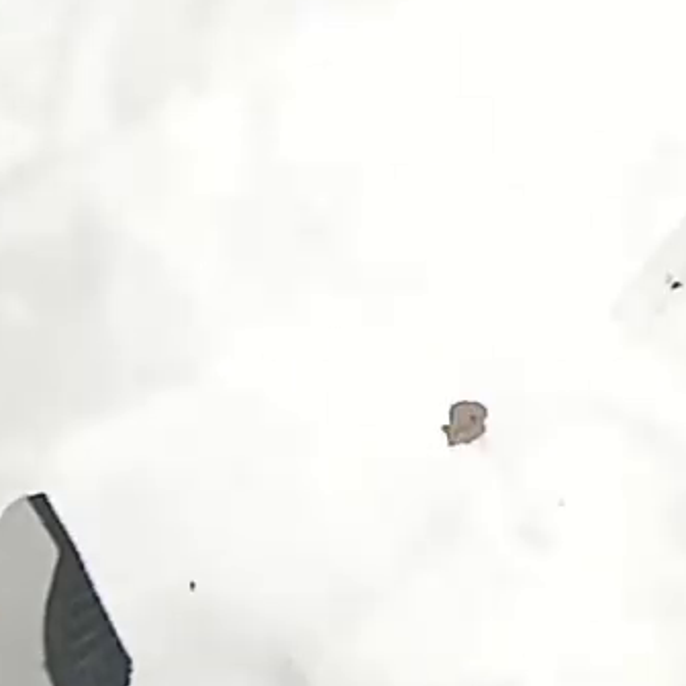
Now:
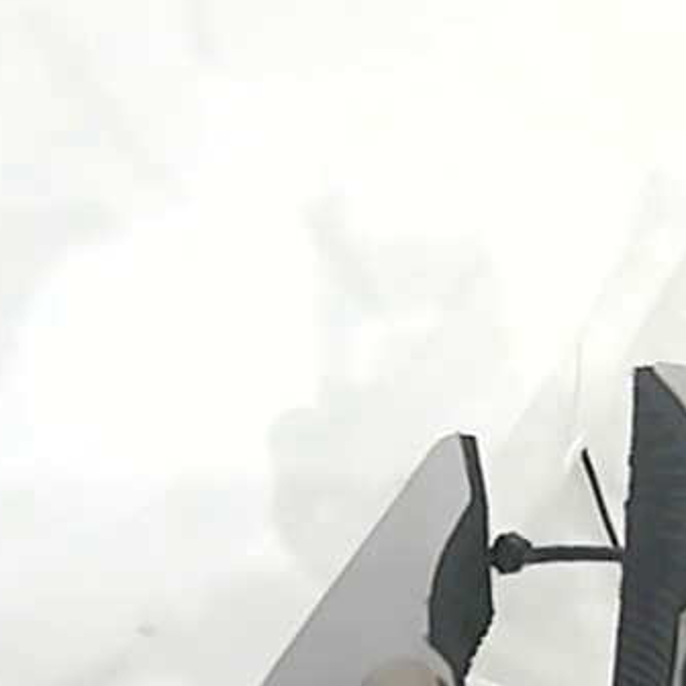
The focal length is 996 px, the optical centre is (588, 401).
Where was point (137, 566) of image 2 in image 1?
[473, 260]
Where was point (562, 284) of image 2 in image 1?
out of view
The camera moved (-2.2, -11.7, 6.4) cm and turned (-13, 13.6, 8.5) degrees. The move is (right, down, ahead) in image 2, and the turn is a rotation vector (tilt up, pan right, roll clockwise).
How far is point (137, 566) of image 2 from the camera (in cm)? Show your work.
Same point in image 1: (473, 260)
Lens distortion: small
Without the rotation = (473, 260) rotated by (13, -13.6, -8.5) degrees = (165, 41)
Shift in y = 41 − 566 = -525 px
Pixels from centre = 41 − 401 = -360 px
Depth = (focal length × move down − pixels from centre × move ahead) / shift = (996 × (-11.7) − (-360) × 6.4) / (-525) = (-11653.2 − (-2304)) / (-525) = -9349.2 / (-525) = 17.8 cm
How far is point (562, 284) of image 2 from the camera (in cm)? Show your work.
Same point in image 1: out of view, so can't triangulate
Depth by eye ≈ 17.4 cm
